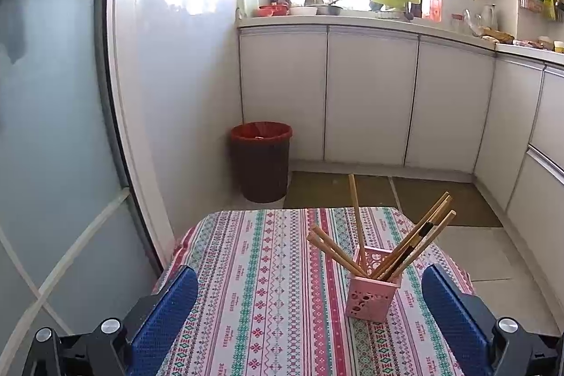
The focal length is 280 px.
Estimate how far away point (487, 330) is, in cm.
6.4
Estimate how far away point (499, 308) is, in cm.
68.8
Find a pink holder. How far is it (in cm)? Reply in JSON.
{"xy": [369, 298], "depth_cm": 39.2}
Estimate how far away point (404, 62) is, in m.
1.09
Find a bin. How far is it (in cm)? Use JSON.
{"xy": [260, 144], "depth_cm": 105.6}
